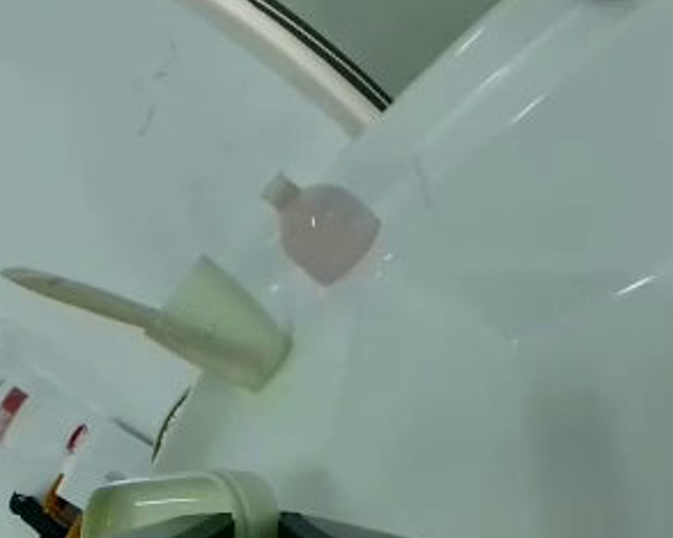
**How much distance separates the camera from point 106,224? Tell me briefly.**
Estimated at 458 mm.

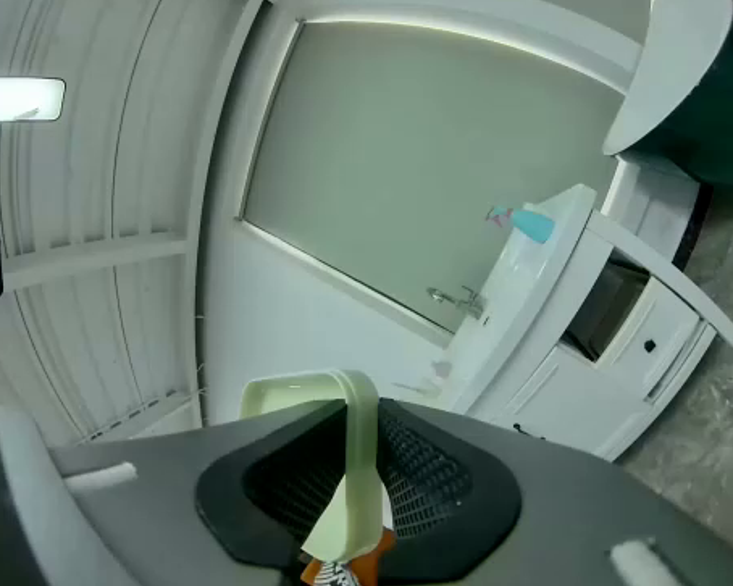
**How much distance separates the camera from point 433,73? Tell me briefly.**
Estimated at 981 mm.

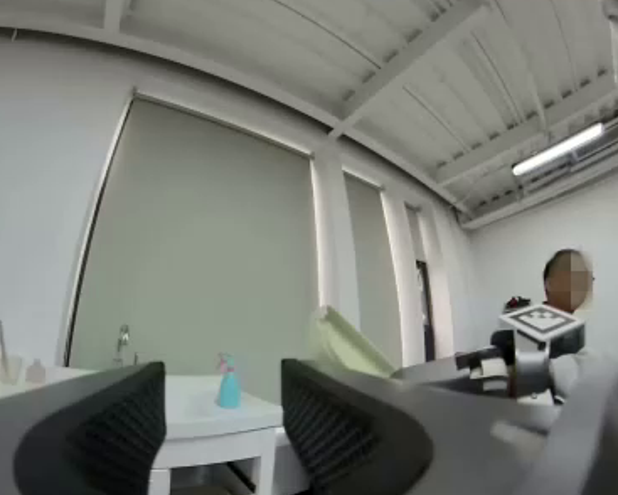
**How much distance separates the camera from point 250,339? Tell me briefly.**
Estimated at 1441 mm.

